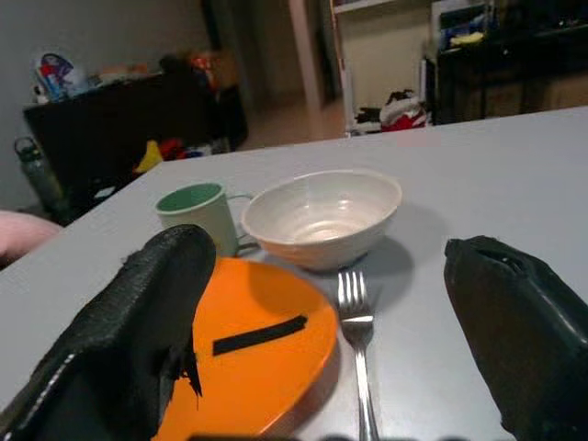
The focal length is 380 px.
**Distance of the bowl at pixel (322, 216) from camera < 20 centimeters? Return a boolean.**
False

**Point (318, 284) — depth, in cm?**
Point (318, 284) sits about 36.6 centimeters away.

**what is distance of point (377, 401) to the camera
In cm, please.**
The camera is 25.1 centimeters from point (377, 401).

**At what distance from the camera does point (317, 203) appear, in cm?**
About 44.6 centimeters.

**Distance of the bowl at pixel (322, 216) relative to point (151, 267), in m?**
About 0.373 meters.

